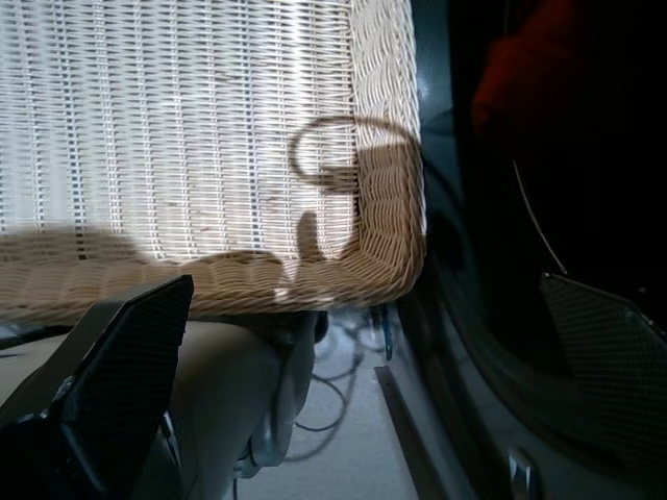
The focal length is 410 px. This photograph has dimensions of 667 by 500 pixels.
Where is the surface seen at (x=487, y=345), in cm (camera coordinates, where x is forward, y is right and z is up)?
(25.2, 9.6, -6.0)

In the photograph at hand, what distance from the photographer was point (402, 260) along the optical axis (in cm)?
27.4

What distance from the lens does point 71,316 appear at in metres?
0.253

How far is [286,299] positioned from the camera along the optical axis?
269 mm

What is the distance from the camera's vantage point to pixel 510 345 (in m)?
0.240

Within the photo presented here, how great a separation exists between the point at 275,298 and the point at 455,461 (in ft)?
0.551

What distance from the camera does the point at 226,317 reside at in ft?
0.871

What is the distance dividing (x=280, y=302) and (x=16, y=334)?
165 millimetres

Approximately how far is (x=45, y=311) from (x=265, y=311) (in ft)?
0.454

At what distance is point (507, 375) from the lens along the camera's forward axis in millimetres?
230

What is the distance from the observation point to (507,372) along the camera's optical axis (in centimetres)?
23.1

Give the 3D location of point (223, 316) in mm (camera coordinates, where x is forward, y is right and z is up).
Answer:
(265, -70, -43)

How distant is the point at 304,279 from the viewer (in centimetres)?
29.0

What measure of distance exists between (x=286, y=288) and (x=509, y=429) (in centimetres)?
15.8
